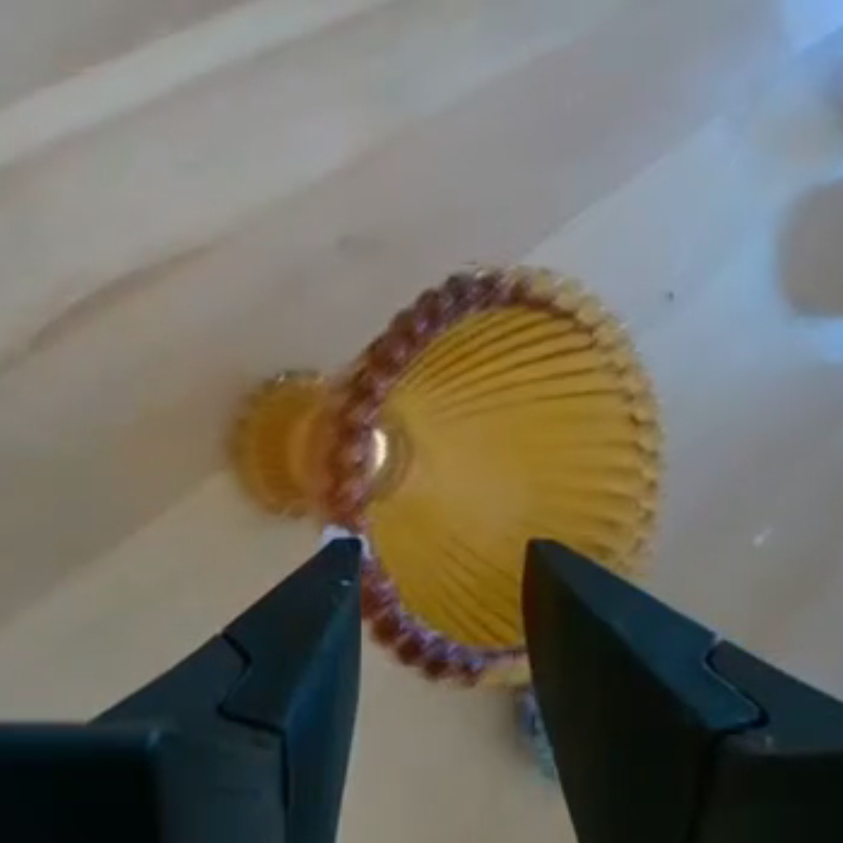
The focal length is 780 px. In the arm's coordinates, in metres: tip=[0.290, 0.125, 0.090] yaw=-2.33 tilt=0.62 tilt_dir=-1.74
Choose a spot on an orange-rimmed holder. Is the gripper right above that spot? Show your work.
Orange-rimmed holder: at (487, 381)
Going straight down, the gripper lands at: (209, 507)
Gap right in the picture ≈ 0.025 m
Gap up in the picture ≈ 0.028 m
Picture right, in the arm's axes = (cos(yaw), sin(yaw)) = (cos(-2.33), sin(-2.33)) = (-0.688, -0.725)
Picture up, in the arm's axes = (-sin(yaw), cos(yaw)) = (0.725, -0.688)
Move = gap right × picture right + gap up × picture up = 0.025 × (-0.688, -0.725) + 0.028 × (0.725, -0.688) = (0.003, -0.037) m
New position = tip + move = (0.290, 0.125) + (0.003, -0.037) = (0.293, 0.088) m
Distance to move = √(0.003² + (-0.037)²) = 0.037 m
Lined up (within 0.02 m)? 0.037 ≥ 0.02, so no
